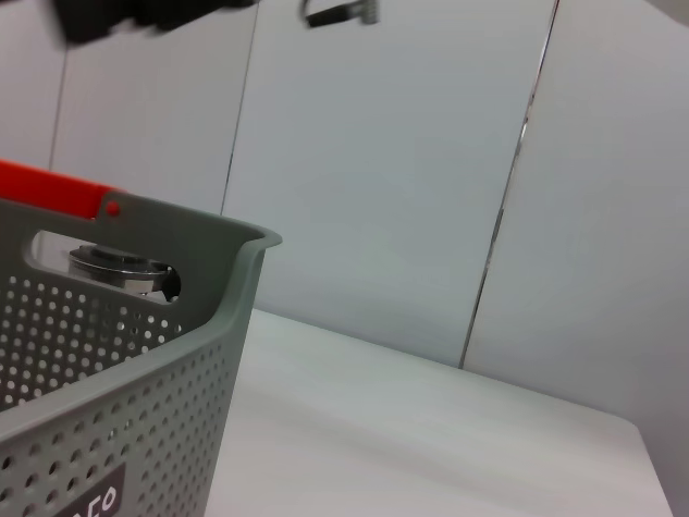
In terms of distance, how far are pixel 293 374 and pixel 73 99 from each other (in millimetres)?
577

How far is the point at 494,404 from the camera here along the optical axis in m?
0.78

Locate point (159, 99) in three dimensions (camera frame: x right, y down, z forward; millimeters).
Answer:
(-268, -230, 965)

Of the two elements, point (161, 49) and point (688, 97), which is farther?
point (161, 49)

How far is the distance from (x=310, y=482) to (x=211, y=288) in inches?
7.43

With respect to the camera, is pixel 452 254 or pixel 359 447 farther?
pixel 452 254

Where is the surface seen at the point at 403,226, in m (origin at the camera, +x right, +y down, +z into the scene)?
(0.080, -0.043, 0.903)

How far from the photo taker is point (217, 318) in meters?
0.31

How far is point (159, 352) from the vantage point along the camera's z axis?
258mm

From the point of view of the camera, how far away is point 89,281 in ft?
1.42

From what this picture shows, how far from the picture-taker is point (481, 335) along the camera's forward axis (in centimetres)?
88.8

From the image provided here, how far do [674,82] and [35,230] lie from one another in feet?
2.38

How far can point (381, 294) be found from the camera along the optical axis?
0.92m

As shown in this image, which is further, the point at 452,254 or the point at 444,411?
the point at 452,254

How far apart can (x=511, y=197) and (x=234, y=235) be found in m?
0.55

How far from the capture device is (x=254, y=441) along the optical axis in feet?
1.81

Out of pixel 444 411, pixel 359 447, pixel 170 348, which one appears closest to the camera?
pixel 170 348

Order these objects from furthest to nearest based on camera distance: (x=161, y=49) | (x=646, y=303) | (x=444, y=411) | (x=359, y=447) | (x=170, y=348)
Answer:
(x=161, y=49) > (x=646, y=303) > (x=444, y=411) > (x=359, y=447) > (x=170, y=348)

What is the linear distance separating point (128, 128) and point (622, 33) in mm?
679

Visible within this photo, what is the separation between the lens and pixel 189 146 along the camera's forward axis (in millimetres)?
964

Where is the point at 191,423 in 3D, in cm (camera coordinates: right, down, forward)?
(-7.3, 7.9, 31.6)

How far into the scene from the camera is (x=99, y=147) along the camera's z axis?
1.00 meters

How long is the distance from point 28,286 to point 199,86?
57.6cm
